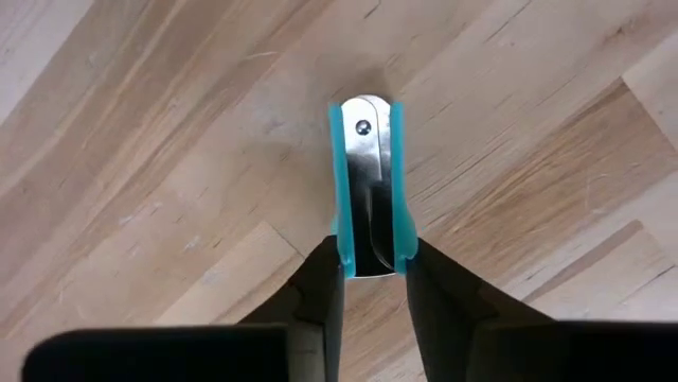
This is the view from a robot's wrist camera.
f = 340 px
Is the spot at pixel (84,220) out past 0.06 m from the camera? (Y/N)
Y.
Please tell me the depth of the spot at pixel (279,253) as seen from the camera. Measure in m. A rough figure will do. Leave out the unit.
0.13
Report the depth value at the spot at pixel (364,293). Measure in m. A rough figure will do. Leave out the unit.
0.13
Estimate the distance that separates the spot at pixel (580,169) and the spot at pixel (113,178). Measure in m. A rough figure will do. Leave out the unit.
0.17
